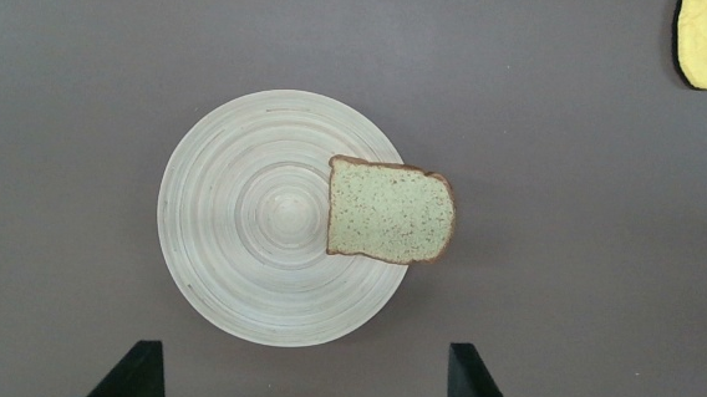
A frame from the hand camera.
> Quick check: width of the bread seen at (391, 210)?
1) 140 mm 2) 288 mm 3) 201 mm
1) 140 mm
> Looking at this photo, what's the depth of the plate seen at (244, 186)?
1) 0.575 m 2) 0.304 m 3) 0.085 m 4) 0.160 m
1) 0.575 m
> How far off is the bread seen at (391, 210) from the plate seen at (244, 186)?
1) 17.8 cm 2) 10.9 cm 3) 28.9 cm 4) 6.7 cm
1) 17.8 cm
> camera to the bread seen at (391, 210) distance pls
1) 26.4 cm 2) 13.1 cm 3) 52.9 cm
3) 52.9 cm
